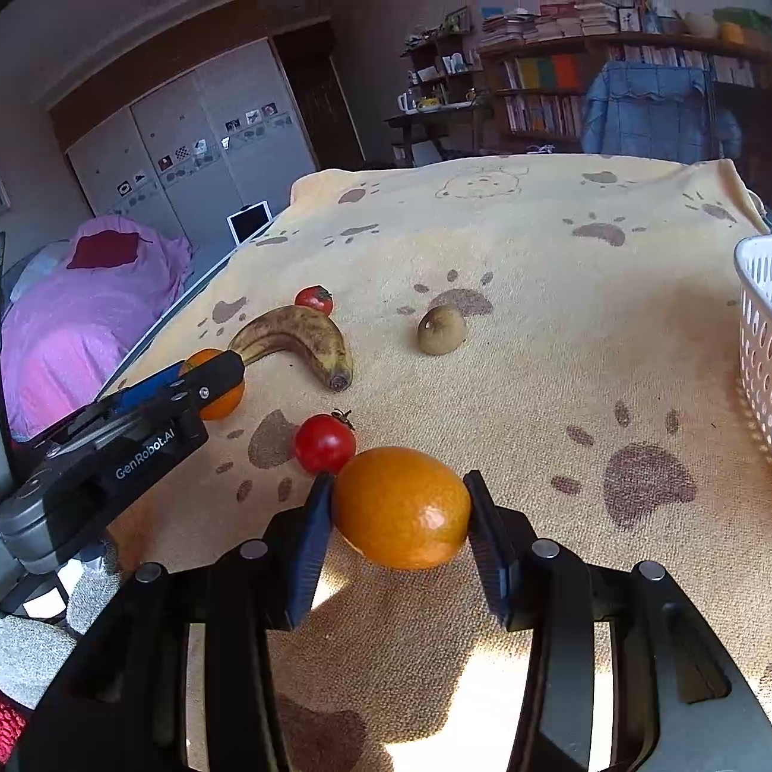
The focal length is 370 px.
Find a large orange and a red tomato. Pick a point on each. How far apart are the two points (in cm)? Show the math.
Large orange: at (401, 508), depth ~ 9.7 cm
Red tomato: at (326, 443), depth ~ 16.2 cm
Gap across the image ~ 3.4 cm
Depth gap = 16.2 - 9.7 = 6.5 cm
Straight-line distance = sqrt(gap across the image**2 + depth gap**2) = sqrt(3.4**2 + 6.5**2) = 7.3 cm
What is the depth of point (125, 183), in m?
2.480
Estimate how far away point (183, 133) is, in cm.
246.4
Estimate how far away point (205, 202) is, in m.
2.998
